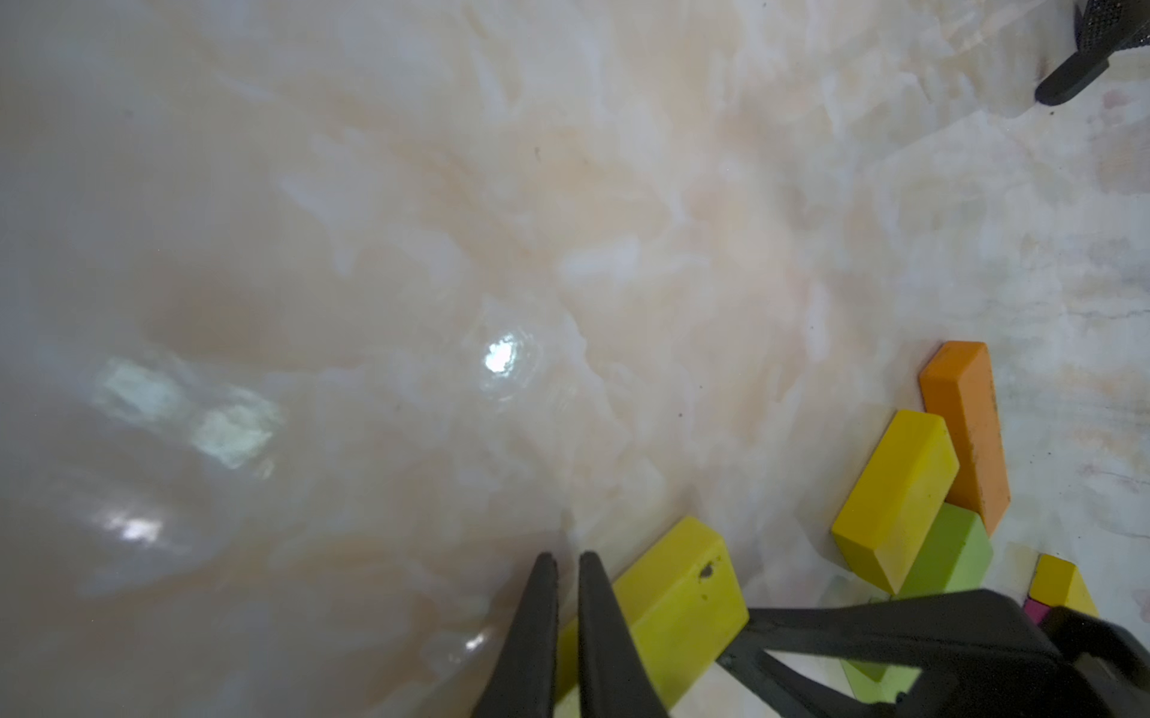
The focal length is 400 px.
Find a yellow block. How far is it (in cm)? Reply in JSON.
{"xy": [888, 514], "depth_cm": 14.0}
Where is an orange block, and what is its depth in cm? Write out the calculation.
Pixel: (956, 380)
Edges: (950, 342), (975, 511)
Apparent size = sqrt((975 - 950)**2 + (511 - 342)**2) = 171 px
Actual size ~ 7.3 cm
Depth = focal length * actual size / apparent size = 400 * 7.3 / 171 = 17.1 cm
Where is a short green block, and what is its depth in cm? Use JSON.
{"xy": [952, 562], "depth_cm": 16.9}
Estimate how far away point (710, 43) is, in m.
0.109
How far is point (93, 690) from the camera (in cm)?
6.3
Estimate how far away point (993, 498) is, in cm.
18.3
